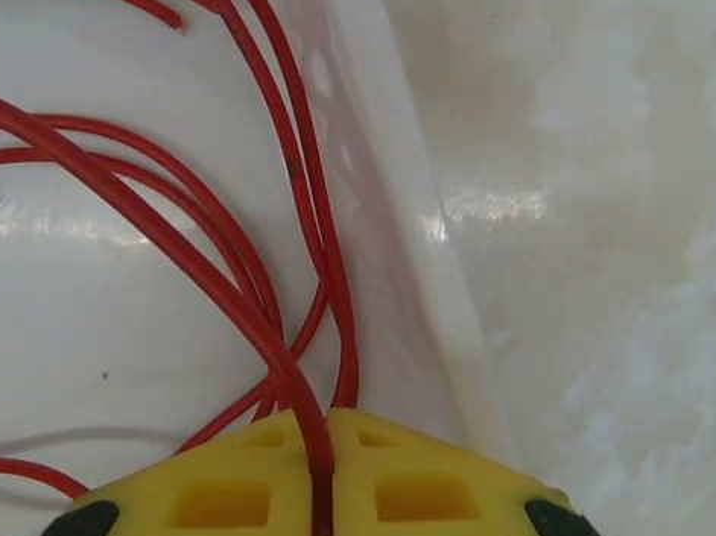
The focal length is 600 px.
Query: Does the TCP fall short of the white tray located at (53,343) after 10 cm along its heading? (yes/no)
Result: No.
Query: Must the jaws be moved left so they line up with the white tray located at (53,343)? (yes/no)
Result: Yes.
